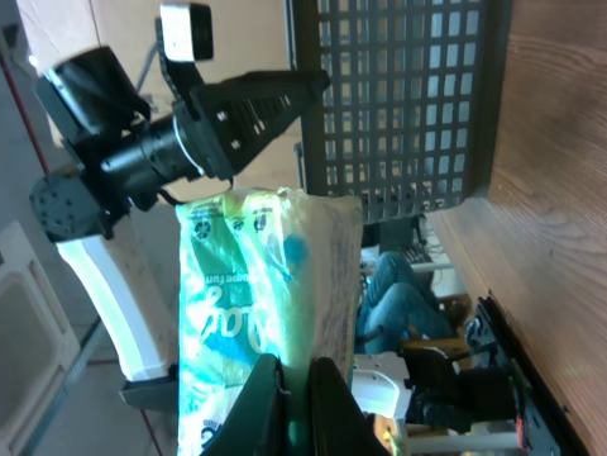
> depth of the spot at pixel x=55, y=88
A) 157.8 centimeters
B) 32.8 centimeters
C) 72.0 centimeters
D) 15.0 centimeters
B
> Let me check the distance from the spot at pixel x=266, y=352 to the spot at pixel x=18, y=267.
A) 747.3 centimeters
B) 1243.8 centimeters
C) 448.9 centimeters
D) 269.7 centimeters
D
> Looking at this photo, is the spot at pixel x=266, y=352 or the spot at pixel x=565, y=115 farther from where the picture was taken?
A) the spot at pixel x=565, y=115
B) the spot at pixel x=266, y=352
A
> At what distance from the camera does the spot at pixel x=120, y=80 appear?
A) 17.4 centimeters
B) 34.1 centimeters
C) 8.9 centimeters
B
